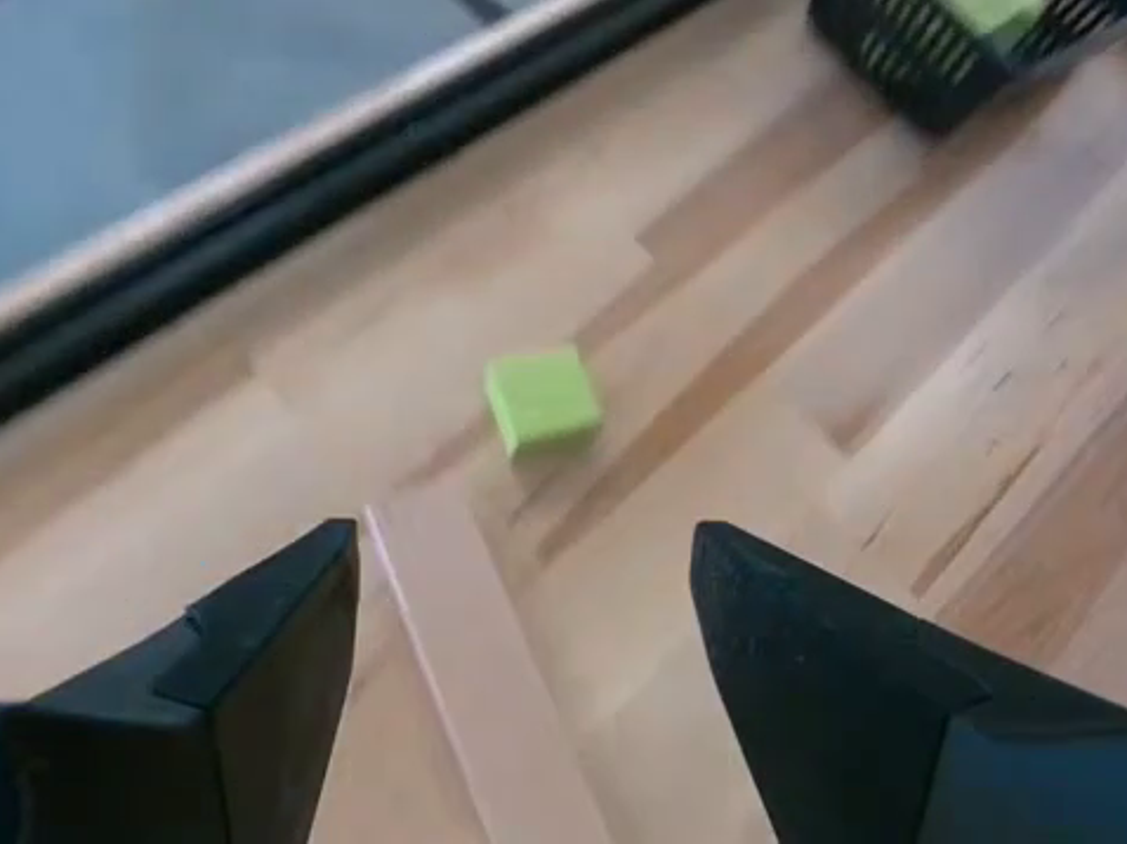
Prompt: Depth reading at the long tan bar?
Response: about 22.1 centimetres

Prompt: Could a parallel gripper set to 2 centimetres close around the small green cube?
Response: no

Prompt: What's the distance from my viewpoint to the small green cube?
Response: about 25.0 centimetres

